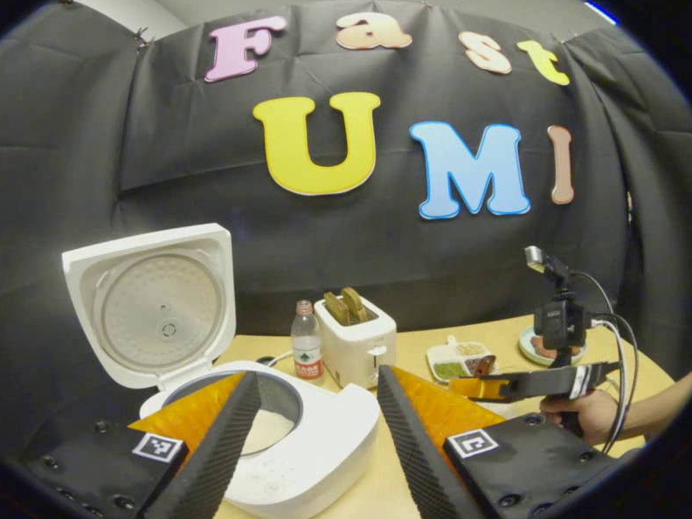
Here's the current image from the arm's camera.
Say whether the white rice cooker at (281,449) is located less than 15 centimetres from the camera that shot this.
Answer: No
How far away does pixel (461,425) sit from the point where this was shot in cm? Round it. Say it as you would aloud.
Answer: Eight centimetres
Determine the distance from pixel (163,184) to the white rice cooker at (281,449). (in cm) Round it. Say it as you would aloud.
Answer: Eighty-four centimetres
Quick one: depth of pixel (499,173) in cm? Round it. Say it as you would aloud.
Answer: Seventy-two centimetres
